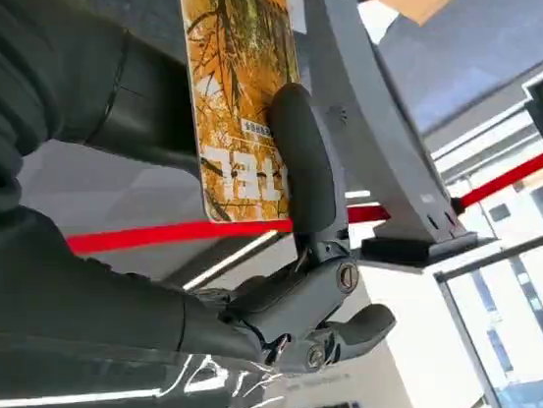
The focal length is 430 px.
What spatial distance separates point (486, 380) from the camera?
3.393 meters

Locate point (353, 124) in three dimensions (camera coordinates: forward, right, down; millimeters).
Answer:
(1216, 242, -232)

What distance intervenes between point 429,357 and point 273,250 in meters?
1.523

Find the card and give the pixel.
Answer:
(234, 91)

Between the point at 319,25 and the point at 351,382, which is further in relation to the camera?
the point at 351,382

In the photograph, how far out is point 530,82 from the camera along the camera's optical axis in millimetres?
2674

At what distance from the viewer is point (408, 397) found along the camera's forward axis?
2.718 meters

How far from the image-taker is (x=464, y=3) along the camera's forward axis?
184.2 centimetres

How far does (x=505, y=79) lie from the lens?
2709mm

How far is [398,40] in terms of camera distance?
1989 mm

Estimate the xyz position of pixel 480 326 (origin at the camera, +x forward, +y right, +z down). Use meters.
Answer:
(3.535, 1.836, 1.079)

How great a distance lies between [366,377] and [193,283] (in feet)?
7.436

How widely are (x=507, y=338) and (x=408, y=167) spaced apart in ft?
9.736

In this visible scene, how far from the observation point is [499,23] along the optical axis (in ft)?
6.734

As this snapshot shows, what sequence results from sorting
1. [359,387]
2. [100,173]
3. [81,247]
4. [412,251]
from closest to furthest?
[81,247]
[412,251]
[100,173]
[359,387]

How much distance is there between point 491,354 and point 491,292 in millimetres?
534

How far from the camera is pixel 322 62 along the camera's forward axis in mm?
1286

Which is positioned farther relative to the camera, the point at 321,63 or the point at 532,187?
the point at 532,187
